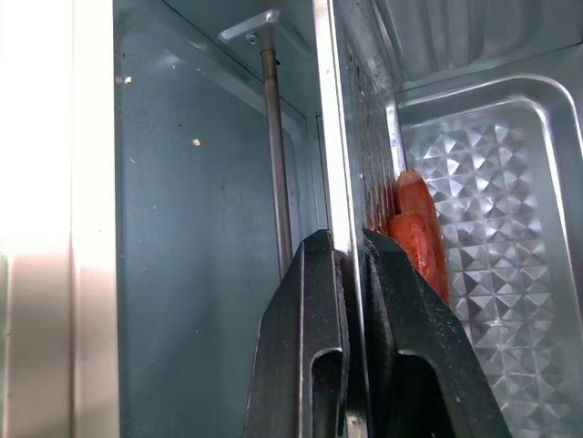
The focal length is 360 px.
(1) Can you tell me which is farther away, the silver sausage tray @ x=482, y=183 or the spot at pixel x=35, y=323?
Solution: The silver sausage tray @ x=482, y=183.
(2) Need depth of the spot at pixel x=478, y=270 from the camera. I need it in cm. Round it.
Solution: 22 cm.
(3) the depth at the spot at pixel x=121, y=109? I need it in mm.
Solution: 122 mm.
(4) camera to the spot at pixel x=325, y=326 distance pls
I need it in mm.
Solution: 62 mm.
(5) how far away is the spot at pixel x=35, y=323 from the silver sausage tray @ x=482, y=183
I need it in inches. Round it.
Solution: 9 in.
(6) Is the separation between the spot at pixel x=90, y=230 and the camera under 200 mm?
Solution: Yes.
